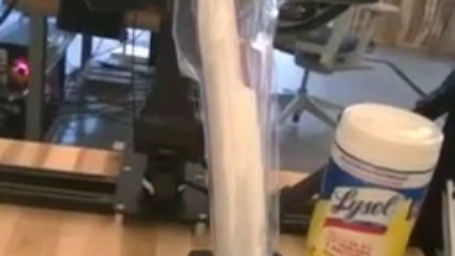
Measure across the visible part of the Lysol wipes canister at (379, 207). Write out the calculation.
Actual span: about 10.2 cm
Opposite edges: (321, 188), (415, 219)
Apparent span = sqrt((415 - 321)^2 + (219 - 188)^2) = 99 px
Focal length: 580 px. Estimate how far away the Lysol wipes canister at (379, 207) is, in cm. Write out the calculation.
Depth = focal length * actual span / apparent span = 580 * 10.2 / 99 = 59.8 cm
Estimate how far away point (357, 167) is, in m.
0.596
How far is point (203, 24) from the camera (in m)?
0.094
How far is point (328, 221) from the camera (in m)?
0.635
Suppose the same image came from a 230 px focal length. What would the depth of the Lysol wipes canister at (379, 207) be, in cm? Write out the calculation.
Depth = focal length * actual span / apparent span = 230 * 10.2 / 99 = 23.7 cm
